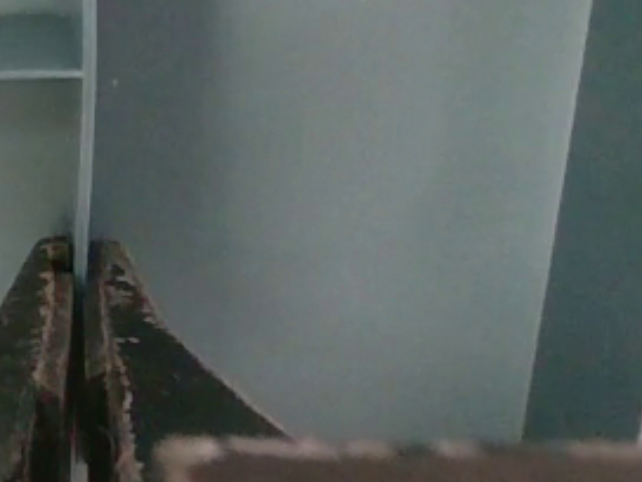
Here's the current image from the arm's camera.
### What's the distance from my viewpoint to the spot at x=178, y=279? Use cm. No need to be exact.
Around 16cm.

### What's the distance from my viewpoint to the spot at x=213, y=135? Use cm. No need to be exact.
Around 15cm.

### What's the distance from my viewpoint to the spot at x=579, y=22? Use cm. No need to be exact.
Around 16cm.

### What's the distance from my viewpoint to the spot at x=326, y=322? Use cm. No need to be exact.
Around 17cm.

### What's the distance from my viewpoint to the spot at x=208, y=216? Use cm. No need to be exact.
Around 15cm.

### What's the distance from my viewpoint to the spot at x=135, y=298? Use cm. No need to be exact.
Around 12cm.

